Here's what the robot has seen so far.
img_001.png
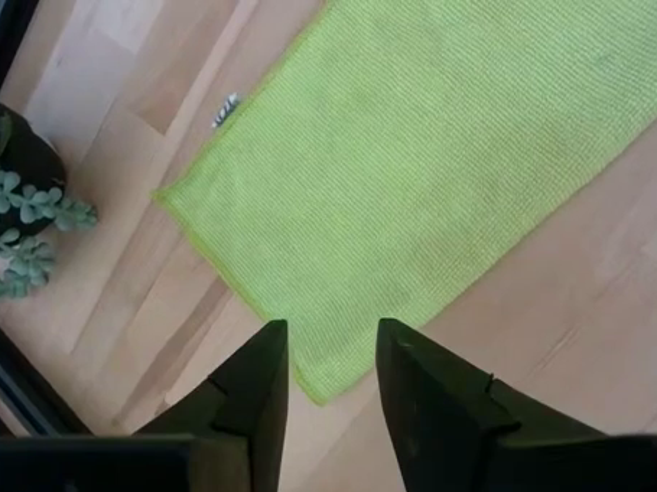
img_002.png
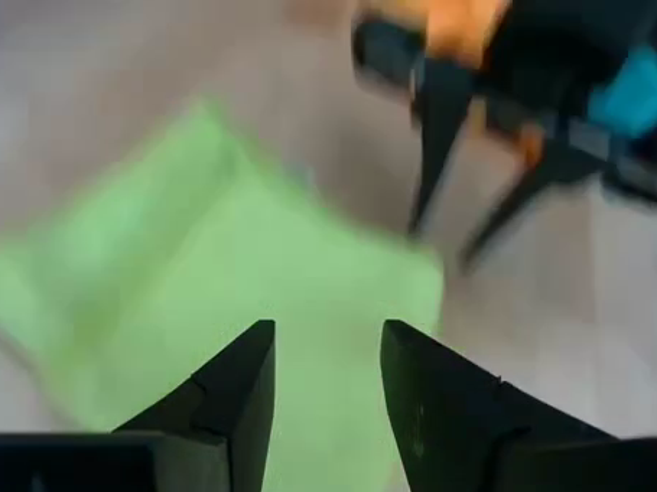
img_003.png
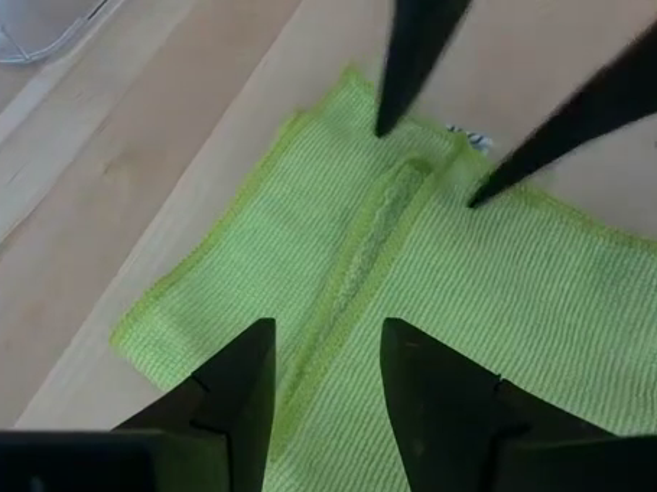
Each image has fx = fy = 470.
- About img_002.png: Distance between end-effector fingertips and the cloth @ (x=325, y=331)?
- 4.3 inches
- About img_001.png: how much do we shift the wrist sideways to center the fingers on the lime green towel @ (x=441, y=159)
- 2.5 inches right
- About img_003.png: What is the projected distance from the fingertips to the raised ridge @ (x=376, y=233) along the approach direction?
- 3.3 inches
